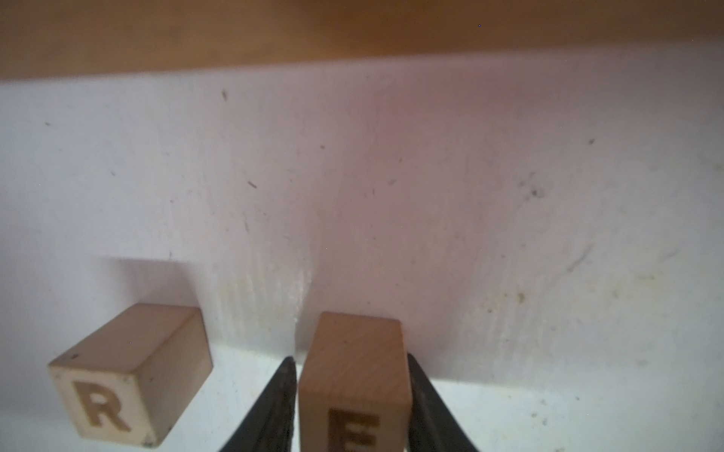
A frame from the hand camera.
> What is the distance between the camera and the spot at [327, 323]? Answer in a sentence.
The spot at [327, 323] sits about 0.09 metres away.
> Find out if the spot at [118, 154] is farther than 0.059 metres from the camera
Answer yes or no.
Yes
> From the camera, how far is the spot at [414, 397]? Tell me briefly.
0.07 metres or so.
